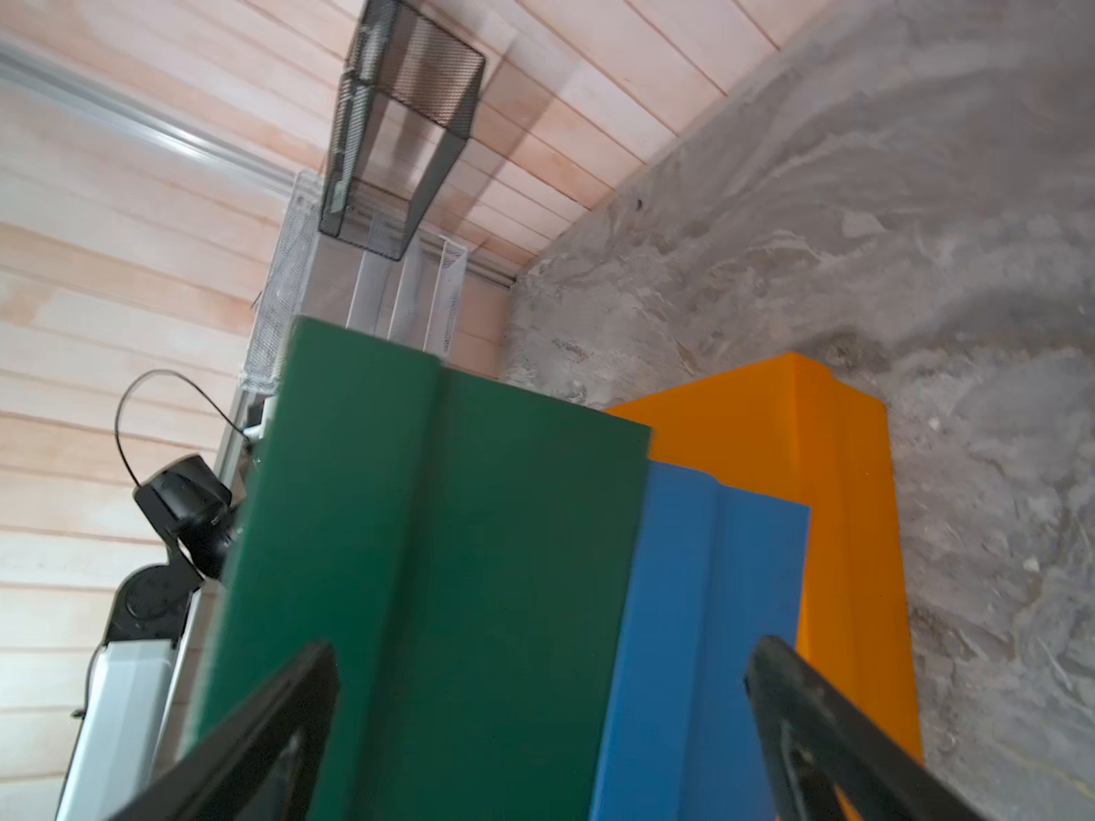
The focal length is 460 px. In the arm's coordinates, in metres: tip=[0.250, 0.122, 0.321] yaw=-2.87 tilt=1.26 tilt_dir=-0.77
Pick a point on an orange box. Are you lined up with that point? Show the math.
Orange box: pixel (770, 425)
Spot straight below the gripper: (1058, 678)
Gap right in the picture ≈ -0.049 m
Gap up in the picture ≈ 0.123 m
Picture right, in the arm's axes = (cos(yaw), sin(yaw)) = (cos(-2.87), sin(-2.87)) = (-0.963, -0.268)
Picture up, in the arm's axes = (-sin(yaw), cos(yaw)) = (0.268, -0.963)
Move = gap right · picture right + gap up · picture up = -0.049 · (-0.963, -0.268) + 0.123 · (0.268, -0.963) = (0.080, -0.105) m
Goal = tip + move = (0.250, 0.122) + (0.080, -0.105) = (0.330, 0.017) m
Distance to move = √(0.080² + (-0.105)²) = 0.132 m
Lined up (within 0.02 m)? 0.132 ≥ 0.02, so no
